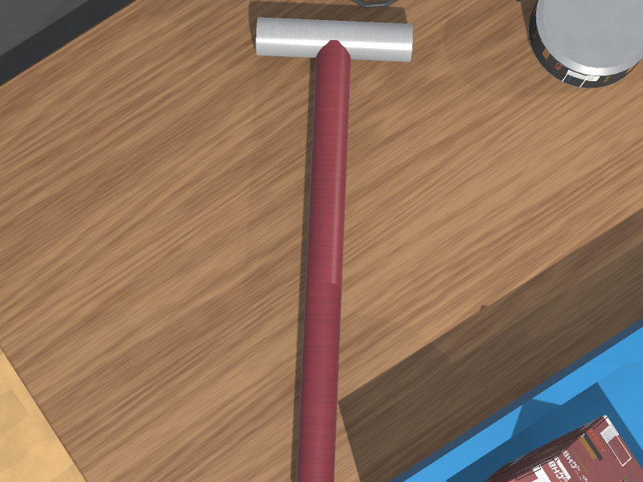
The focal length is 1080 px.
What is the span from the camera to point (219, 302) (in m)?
0.749

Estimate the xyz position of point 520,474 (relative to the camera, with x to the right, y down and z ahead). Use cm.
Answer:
(11.7, 13.8, 63.7)

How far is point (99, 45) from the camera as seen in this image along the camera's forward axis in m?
0.784

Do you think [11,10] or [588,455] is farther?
[11,10]

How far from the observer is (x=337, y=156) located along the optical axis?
74.5 centimetres

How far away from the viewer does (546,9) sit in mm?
754

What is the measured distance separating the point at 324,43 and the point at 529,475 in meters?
0.327

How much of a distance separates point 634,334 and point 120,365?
0.341 m

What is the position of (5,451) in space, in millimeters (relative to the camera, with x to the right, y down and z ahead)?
(-410, 274, 1401)

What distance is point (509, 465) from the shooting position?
705mm

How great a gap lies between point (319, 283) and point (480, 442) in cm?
15.2

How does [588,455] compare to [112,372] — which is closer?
[588,455]

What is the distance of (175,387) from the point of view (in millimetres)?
738

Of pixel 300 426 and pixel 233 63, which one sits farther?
pixel 233 63

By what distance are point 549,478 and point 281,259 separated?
24.2 cm

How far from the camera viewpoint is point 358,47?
761 mm

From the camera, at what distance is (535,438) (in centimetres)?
73.1

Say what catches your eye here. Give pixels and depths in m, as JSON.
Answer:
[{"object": "hammer", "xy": [326, 207], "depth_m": 0.737}]
